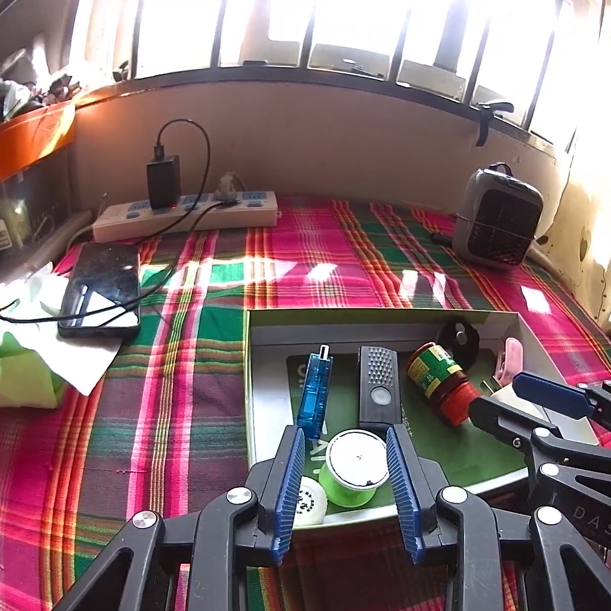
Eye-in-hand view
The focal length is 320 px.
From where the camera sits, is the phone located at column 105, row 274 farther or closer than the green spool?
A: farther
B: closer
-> A
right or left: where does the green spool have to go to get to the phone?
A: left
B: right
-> A
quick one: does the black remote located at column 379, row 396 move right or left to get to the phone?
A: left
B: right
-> A
